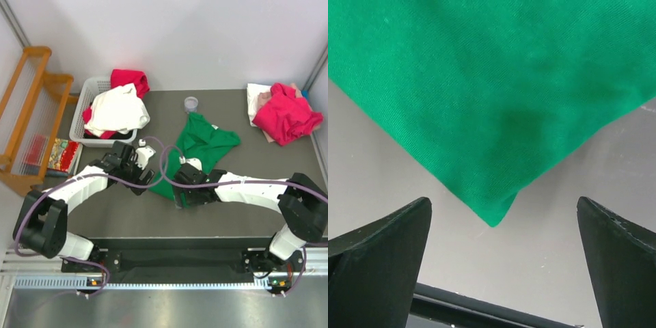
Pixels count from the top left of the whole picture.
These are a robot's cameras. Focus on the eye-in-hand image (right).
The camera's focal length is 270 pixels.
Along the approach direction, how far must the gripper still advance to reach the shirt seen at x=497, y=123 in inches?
Approximately 0.6 inches

